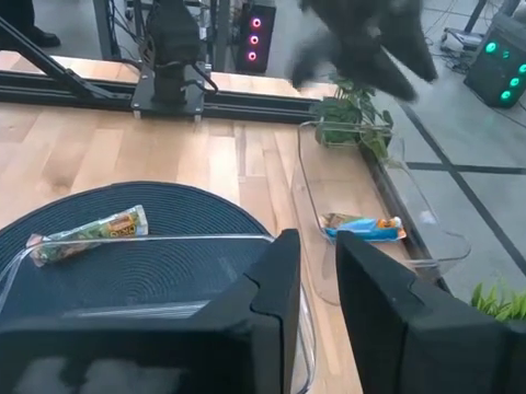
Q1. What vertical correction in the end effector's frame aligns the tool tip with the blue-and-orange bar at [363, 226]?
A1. down: 0.163 metres

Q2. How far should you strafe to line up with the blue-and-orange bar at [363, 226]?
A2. right: 0.103 metres

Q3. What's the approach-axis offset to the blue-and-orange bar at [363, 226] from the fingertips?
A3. 0.366 metres

